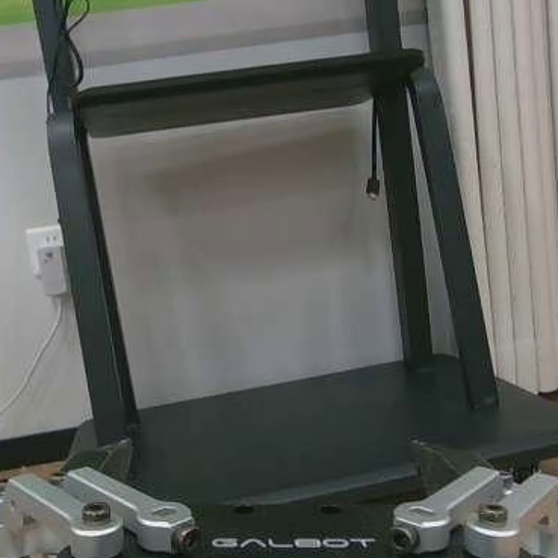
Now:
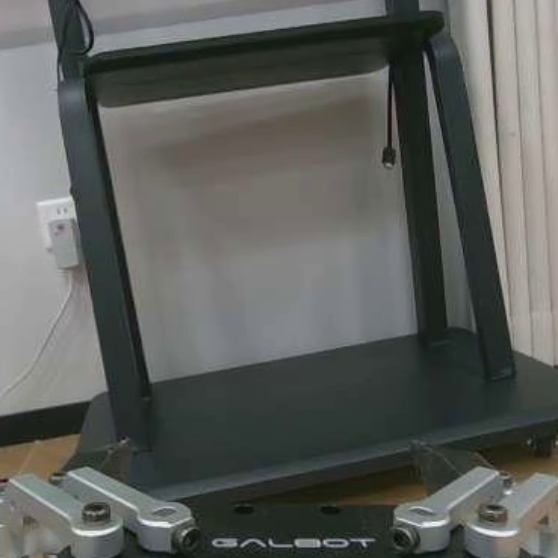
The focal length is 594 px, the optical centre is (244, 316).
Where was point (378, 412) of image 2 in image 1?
[362, 440]
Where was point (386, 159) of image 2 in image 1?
[370, 189]
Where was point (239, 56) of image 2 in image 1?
[225, 91]
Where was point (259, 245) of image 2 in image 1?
[246, 273]
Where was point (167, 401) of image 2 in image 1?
[155, 426]
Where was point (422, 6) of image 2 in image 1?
[404, 43]
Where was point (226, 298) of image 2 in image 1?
[213, 325]
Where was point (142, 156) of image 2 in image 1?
[131, 185]
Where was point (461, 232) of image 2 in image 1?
[444, 262]
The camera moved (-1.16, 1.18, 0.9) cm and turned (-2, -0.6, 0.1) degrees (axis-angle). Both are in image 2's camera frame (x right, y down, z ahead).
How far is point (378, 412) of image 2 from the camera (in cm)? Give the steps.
In image 1: (362, 440)
Lens distortion: small
Without the rotation = (362, 440) rotated by (2, 0.6, -0.1) degrees = (368, 419)
Shift in x = 368 - 378 = -10 px
Pixels from centre = 368 - 244 = 124 px
Depth = (focal length * move right - pixels from centre * move ahead) / shift = (594 * (-1.16) - 124 * 0.9) / (-10) = (-689.04 - 111.6) / (-10) = -800.64 / (-10) = 80.1 cm
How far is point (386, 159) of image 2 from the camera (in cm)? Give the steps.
In image 1: (370, 189)
Lens distortion: small
Without the rotation = (370, 189) rotated by (2, 0.6, -0.1) degrees = (377, 167)
Shift in x = 377 - 386 = -9 px, too small to triangulate
Depth: about 93.8 cm
